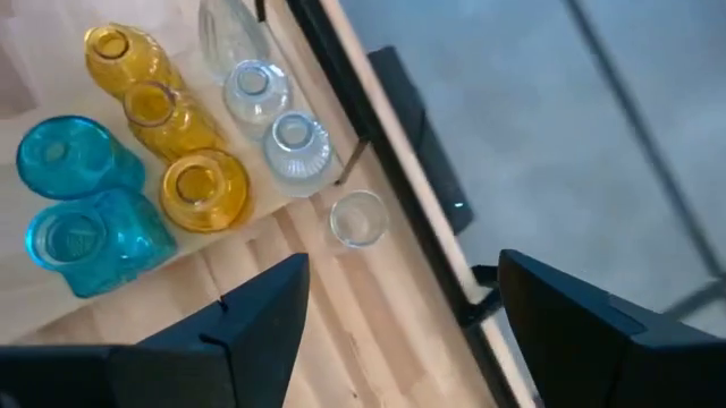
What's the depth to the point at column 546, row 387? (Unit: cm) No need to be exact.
approx. 8cm
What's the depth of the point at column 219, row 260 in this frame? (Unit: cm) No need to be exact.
approx. 41cm
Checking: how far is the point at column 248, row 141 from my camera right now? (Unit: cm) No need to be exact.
approx. 39cm
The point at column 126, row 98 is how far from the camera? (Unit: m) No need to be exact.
approx. 0.27m
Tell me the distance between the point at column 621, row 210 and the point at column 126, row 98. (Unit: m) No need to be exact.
approx. 1.69m
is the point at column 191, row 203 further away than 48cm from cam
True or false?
false
